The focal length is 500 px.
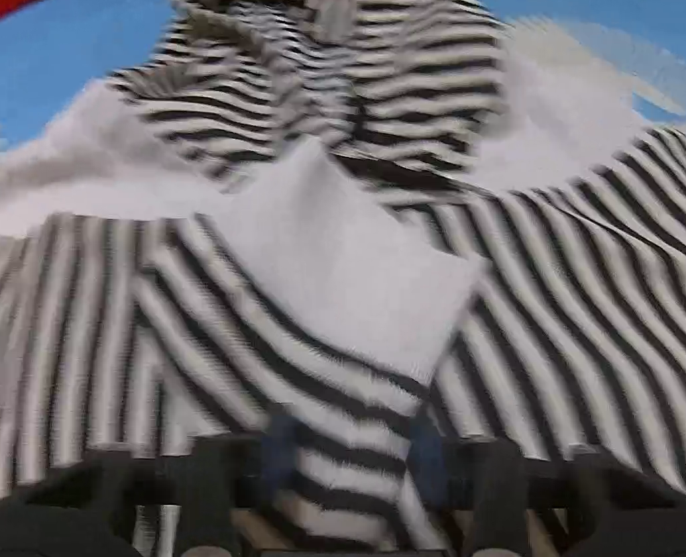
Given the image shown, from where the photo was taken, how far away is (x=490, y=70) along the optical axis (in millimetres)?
259

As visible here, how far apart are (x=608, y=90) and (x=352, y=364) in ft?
0.983

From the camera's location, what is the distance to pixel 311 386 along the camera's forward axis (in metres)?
0.168

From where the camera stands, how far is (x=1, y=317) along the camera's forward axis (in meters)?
0.195

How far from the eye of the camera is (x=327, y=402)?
165mm

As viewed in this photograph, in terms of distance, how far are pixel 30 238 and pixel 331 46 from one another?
0.765 feet

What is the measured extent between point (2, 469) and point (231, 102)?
22.8cm

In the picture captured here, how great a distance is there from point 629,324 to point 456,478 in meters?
0.136

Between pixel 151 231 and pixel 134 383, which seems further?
pixel 151 231

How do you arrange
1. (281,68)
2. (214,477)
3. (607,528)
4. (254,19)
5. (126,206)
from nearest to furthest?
1. (607,528)
2. (214,477)
3. (126,206)
4. (281,68)
5. (254,19)

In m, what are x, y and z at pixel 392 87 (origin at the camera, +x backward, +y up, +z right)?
(-0.272, 0.112, 0.028)

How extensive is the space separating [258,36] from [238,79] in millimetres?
36

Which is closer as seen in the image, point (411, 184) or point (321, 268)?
point (321, 268)

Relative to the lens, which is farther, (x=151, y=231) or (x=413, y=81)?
(x=413, y=81)

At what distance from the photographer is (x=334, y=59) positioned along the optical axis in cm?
30.6

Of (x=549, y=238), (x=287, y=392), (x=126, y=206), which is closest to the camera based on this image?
(x=287, y=392)

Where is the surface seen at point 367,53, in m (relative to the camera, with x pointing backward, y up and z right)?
(-0.290, 0.143, 0.015)

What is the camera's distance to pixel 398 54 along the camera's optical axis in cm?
27.8

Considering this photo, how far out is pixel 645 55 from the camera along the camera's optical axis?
0.354m

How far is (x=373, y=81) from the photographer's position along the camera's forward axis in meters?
0.277

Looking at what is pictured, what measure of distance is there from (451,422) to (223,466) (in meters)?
0.101

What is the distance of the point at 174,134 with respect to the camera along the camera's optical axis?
0.246 m

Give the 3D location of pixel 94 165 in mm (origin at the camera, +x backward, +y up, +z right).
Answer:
(-246, 64, -139)
